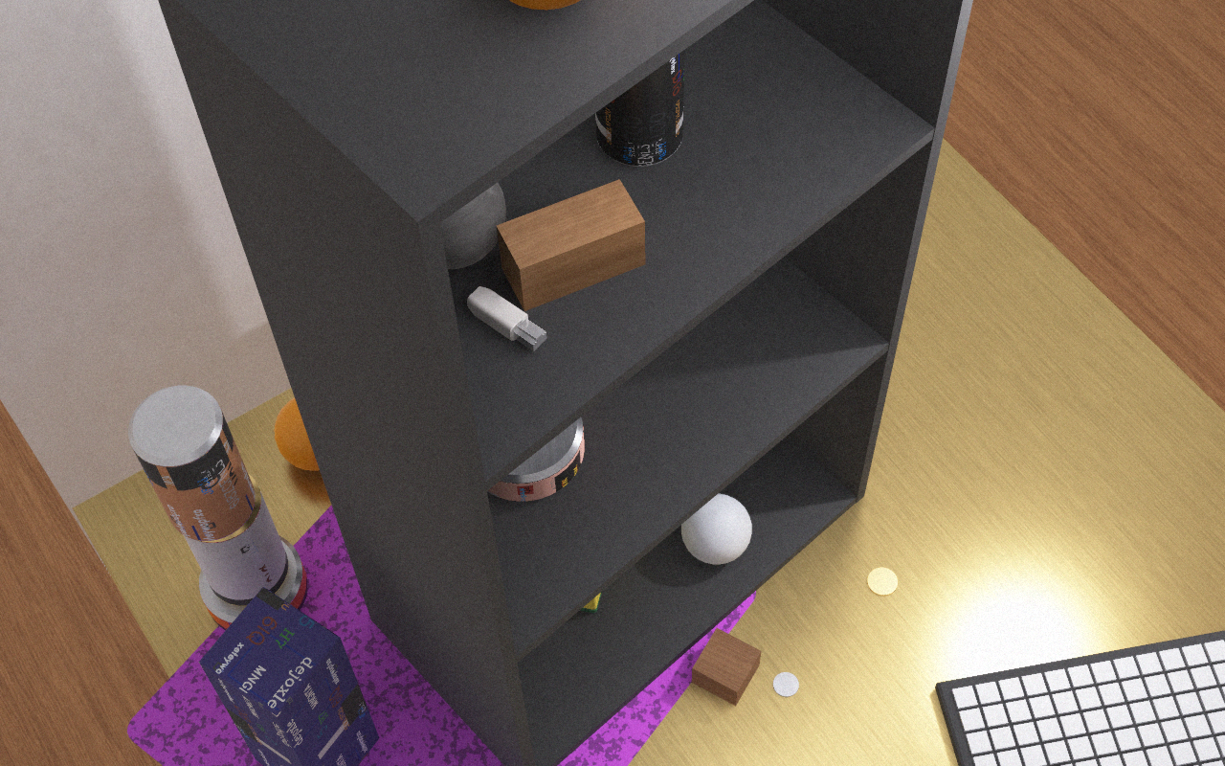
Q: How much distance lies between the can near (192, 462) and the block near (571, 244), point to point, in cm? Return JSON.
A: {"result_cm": 38}
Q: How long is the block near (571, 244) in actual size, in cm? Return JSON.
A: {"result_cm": 8}
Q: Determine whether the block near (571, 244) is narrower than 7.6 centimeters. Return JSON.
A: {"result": true}
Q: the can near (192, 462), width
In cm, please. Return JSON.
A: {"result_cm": 6}
